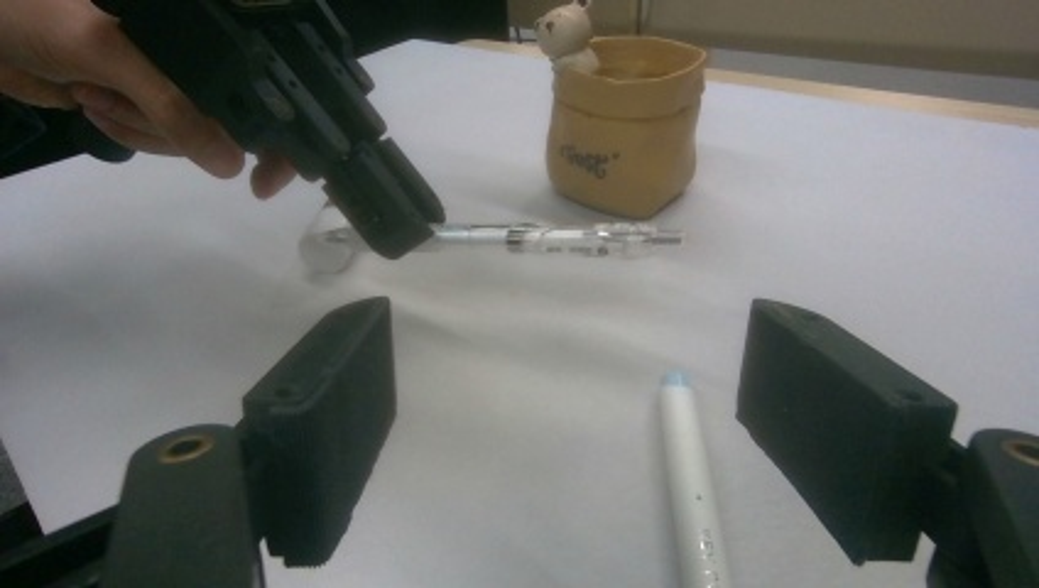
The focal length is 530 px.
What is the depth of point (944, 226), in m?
0.27
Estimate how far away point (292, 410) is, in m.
0.06
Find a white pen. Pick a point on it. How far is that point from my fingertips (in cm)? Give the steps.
Where the fingertips would meet: pixel (560, 325), depth ≈ 11.2 cm
White pen: pixel (689, 486), depth ≈ 15.9 cm
Forward = object depth - fingertip depth = 15.9 - 11.2 = 4.7 cm
Right of the fingertips ≈ 4.3 cm
Down from the fingertips ≈ 5.1 cm
Distance = sqrt(forward^2 + right^2 + down^2) = sqrt(4.7^2 + 4.3^2 + 5.1^2) = 8.2 cm
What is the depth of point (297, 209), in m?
0.34
